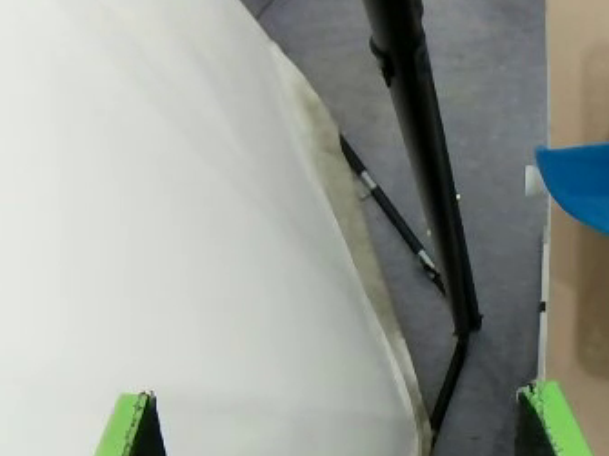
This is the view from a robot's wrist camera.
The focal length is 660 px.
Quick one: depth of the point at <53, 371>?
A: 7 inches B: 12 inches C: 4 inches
B
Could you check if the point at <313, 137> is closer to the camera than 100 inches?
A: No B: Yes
B
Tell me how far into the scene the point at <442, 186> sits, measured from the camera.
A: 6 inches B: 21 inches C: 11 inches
B
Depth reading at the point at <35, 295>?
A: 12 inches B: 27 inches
A
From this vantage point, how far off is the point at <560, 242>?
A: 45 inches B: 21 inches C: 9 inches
B
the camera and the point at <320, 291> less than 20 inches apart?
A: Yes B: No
B
